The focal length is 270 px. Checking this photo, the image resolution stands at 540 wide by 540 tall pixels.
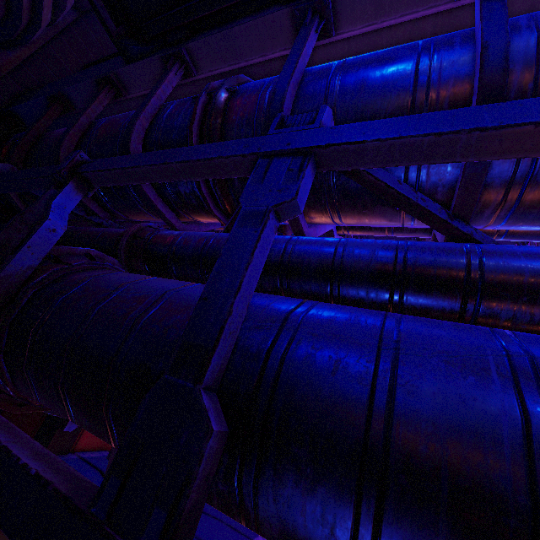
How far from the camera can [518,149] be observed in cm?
132

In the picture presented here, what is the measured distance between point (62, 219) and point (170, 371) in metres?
2.37

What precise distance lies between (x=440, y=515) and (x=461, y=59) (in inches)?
108

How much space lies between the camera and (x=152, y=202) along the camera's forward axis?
356cm

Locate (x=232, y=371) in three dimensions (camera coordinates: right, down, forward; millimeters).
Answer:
(-189, 513, 1361)

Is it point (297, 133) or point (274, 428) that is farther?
point (297, 133)

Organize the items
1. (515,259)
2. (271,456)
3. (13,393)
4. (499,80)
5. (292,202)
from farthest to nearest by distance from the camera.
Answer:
(13,393)
(515,259)
(499,80)
(292,202)
(271,456)

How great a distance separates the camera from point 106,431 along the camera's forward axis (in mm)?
1699

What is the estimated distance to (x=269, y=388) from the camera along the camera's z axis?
1257 mm

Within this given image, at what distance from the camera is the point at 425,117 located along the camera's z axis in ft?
4.80

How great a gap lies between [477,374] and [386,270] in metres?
1.19

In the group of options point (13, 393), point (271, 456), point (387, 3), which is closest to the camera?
point (271, 456)

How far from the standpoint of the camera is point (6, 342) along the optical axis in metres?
2.23

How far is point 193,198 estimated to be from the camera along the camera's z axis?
3480 mm

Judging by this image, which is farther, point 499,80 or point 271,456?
point 499,80

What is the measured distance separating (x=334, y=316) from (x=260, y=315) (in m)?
0.42

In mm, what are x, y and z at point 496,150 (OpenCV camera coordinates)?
(1137, -599, 1355)

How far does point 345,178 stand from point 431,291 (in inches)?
48.4

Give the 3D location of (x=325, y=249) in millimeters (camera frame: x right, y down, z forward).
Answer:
(505, -189, 2465)

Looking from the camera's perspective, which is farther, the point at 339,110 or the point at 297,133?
the point at 339,110

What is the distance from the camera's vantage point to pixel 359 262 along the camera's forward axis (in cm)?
228

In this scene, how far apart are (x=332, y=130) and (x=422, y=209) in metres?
1.03

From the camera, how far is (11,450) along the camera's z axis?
1244 mm
